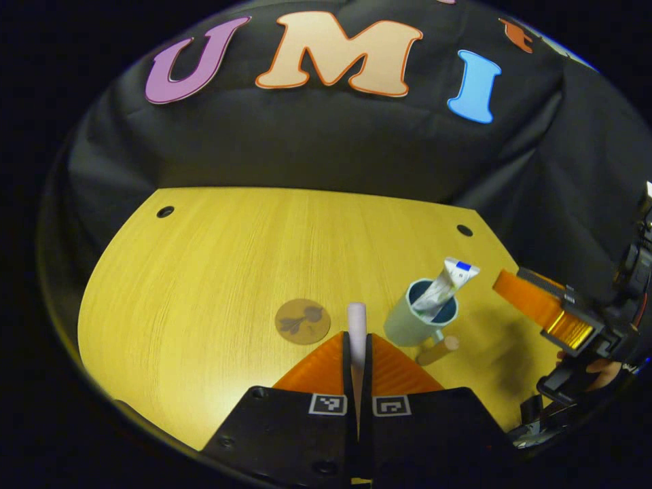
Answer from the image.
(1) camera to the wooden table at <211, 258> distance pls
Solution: 16.1 inches.
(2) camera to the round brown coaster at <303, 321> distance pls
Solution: 13.0 inches.
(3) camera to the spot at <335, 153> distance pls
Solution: 22.9 inches.
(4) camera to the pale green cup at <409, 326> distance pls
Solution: 10.1 inches.
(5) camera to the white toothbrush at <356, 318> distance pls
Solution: 5.3 inches.
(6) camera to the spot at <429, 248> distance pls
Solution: 20.2 inches.
